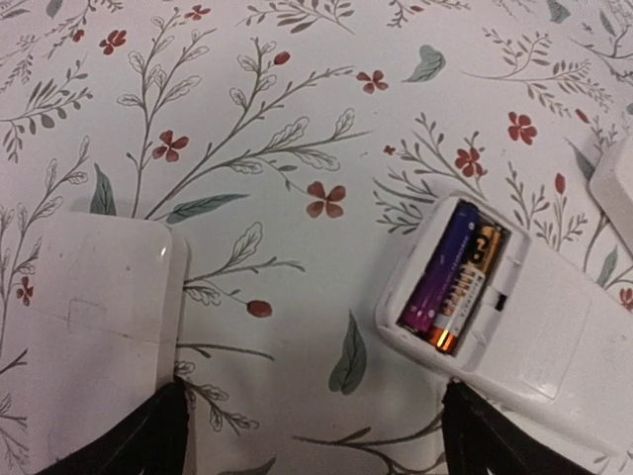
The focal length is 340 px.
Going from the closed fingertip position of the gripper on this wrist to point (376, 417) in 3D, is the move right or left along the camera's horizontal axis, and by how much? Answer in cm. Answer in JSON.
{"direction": "right", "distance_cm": 2.0}

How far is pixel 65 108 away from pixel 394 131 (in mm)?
148

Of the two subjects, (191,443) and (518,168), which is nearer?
(191,443)

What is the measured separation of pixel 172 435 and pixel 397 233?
9.6 cm

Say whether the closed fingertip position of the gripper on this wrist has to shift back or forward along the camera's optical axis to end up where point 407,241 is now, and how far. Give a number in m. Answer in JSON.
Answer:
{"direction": "forward", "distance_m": 0.017}

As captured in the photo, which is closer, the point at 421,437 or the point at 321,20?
the point at 421,437

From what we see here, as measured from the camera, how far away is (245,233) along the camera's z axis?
4.35 inches

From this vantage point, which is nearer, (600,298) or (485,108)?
(600,298)

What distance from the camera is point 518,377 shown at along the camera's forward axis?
0.087 meters

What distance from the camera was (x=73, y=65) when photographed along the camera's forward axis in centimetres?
12.7

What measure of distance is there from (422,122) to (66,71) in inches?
6.81

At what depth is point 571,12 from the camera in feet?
0.483

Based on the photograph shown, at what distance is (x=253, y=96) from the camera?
122 millimetres

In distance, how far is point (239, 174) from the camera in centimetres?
11.5

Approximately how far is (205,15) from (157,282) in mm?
126

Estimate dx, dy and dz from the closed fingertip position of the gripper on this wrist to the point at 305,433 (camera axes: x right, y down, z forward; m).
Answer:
(-0.003, 0.013, 0.003)

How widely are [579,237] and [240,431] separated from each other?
15.1 centimetres

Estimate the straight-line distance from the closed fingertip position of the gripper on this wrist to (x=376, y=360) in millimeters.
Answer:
24

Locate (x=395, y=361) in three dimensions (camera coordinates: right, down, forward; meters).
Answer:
(0.026, 0.042, 0.102)

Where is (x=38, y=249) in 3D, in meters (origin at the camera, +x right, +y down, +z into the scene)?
(-0.114, 0.007, 0.107)

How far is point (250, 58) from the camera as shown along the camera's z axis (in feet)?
0.415

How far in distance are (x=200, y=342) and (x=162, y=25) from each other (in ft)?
0.476

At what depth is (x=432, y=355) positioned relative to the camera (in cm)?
9.2

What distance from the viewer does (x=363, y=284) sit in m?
0.108

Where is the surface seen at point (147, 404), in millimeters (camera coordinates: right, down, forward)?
(-45, 46, 76)
